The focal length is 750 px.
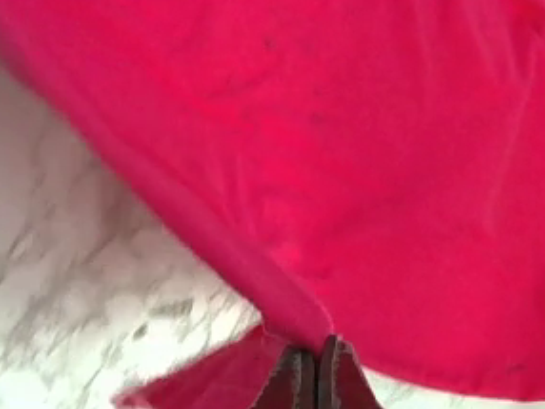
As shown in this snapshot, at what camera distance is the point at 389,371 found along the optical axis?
45.9 centimetres

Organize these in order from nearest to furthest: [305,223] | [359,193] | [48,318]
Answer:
[48,318], [305,223], [359,193]

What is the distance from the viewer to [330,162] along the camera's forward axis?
43.1cm

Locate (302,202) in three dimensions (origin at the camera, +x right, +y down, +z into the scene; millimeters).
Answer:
(17, 0, 414)

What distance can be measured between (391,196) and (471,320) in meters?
0.105

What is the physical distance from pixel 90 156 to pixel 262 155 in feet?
0.307

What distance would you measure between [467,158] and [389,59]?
0.093m

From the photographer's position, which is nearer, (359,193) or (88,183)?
(88,183)

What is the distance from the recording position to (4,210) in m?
0.316

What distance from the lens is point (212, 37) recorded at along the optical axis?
37.9 cm

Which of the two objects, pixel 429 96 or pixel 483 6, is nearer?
pixel 429 96

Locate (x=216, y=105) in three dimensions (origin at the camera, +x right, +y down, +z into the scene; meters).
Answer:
(-0.027, -0.048, 0.379)

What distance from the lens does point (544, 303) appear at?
20.71 inches

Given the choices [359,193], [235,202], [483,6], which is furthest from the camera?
[483,6]

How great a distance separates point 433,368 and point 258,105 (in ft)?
0.690

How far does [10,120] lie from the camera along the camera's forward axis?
319 millimetres

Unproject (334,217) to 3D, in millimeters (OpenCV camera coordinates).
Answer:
(36, 8, 429)

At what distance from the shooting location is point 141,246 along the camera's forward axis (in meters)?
0.359

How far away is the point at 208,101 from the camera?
1.232 feet

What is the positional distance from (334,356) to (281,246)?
269 mm

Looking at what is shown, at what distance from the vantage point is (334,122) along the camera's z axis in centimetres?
43.5

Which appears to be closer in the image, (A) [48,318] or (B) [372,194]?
(A) [48,318]

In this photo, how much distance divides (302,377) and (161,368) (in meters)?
0.258
